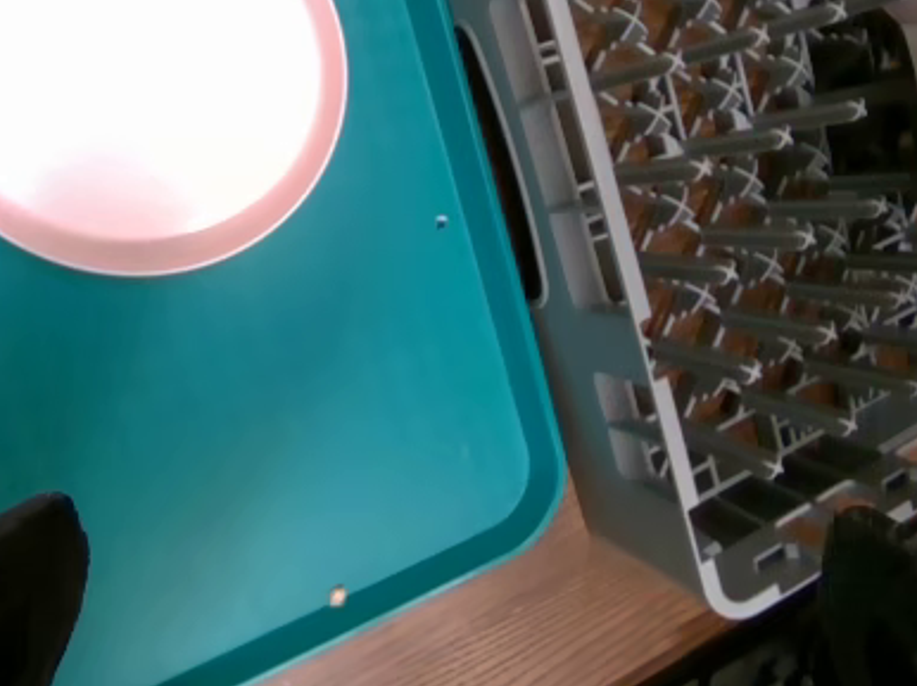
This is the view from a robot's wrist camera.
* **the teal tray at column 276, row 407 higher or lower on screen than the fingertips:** higher
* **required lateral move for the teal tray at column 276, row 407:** left
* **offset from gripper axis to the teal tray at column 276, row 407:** left by 3.5 inches; down by 6.4 inches
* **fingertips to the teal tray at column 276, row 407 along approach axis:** 9.6 inches
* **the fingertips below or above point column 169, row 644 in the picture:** above
